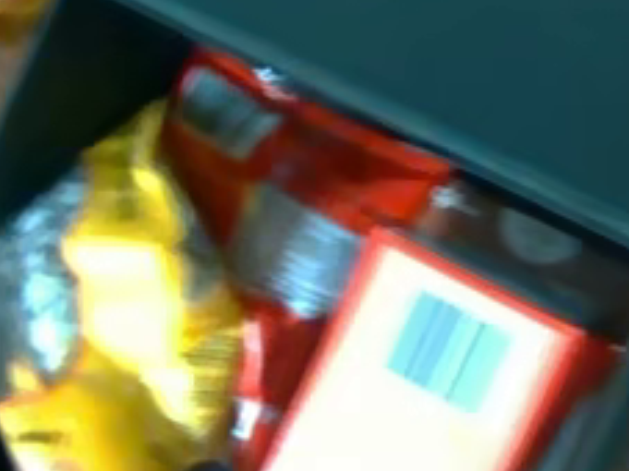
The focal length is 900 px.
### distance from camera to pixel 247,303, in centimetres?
28.6 cm.

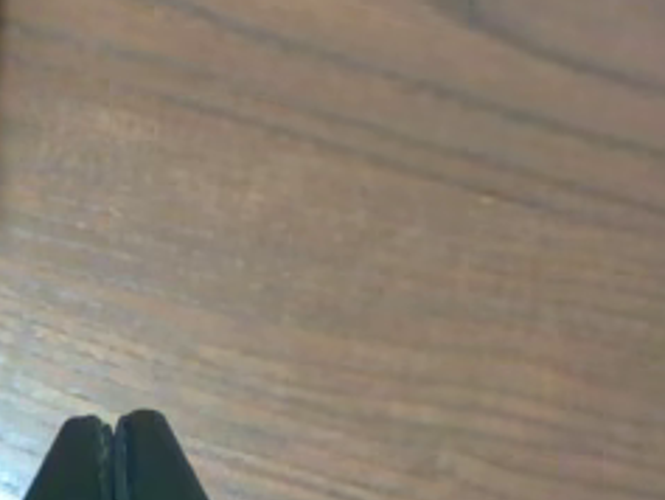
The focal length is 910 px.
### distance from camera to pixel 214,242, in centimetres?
31.7 cm.

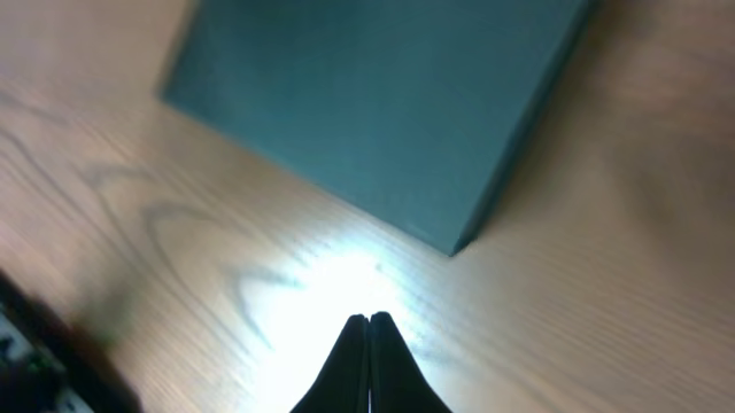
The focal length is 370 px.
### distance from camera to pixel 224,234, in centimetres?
31.4 cm.

